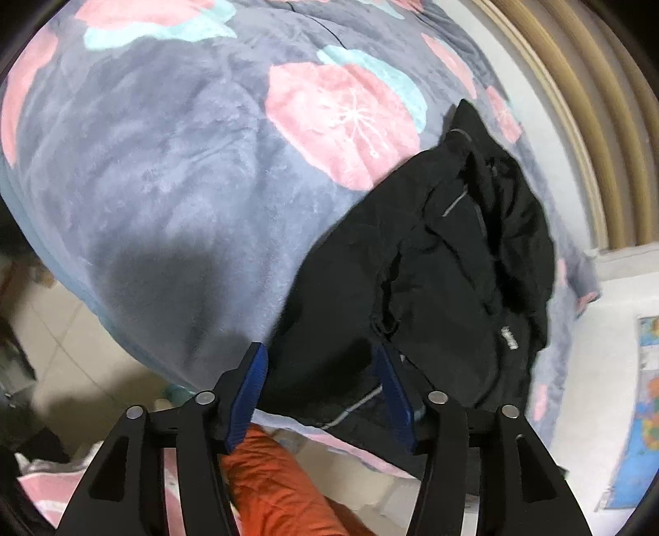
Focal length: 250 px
[INFO] the spot at x=492, y=289-the spot at x=229, y=220 closer to camera: the spot at x=229, y=220
[INFO] the spot at x=383, y=287 z-depth: 20.2 cm
[INFO] Distance (the spot at x=347, y=65, the spot at x=455, y=357): 37.1 cm
[INFO] the spot at x=190, y=448 distance from lens: 5.0 cm
[INFO] the spot at x=290, y=179 depth (from camera): 18.6 cm
[INFO] camera range to the spot at x=347, y=65: 24.9 cm
[INFO] the spot at x=455, y=357 depth from viewpoint: 21.5 cm
[INFO] Euclidean distance the spot at x=492, y=289 to the spot at x=290, y=179: 34.0 cm
